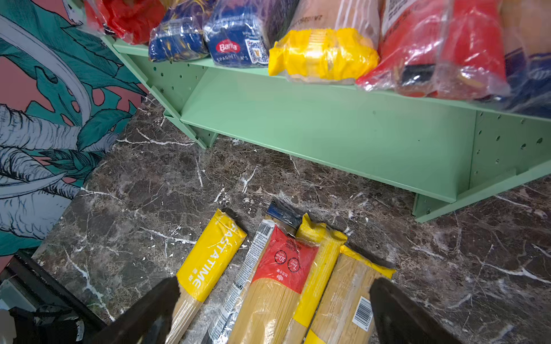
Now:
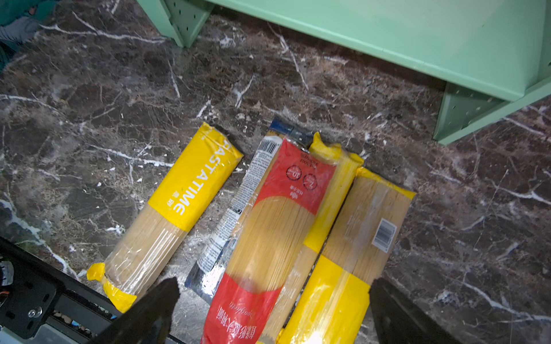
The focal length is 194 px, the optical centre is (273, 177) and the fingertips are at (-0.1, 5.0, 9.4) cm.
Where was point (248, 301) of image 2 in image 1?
out of view
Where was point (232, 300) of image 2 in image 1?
out of view
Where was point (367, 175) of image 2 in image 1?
[348, 253]
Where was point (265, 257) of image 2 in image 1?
[257, 333]
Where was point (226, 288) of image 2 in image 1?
out of view
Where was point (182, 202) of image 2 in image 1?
[199, 278]
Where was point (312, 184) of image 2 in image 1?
[295, 267]
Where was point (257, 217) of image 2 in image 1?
[252, 296]
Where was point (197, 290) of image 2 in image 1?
out of view
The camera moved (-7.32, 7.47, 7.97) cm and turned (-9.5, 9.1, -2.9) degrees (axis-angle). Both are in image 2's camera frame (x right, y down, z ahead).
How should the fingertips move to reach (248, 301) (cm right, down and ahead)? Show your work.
Same point in image 1: out of view, so can't triangulate
Depth by eye ≈ 21.7 cm
Right of the camera ≈ -2.8 cm
Down from the camera ≈ 13.0 cm
Offset = (right, down, depth) − fingertips = (-2.8, 13.0, 21.7) − (-0.1, 5.0, 9.4) = (-2.7, 8.0, 12.3) cm
Between the fingers? no
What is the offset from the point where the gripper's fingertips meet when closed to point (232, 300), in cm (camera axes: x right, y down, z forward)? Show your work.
Same point in image 1: out of view, so can't triangulate
Depth by eye ≈ 21.8 cm
Right of the camera ≈ -4.6 cm
Down from the camera ≈ 13.0 cm
Offset = (right, down, depth) − fingertips = (-4.6, 13.0, 21.8) − (-0.1, 5.0, 9.4) = (-4.5, 8.0, 12.4) cm
Between the fingers? no
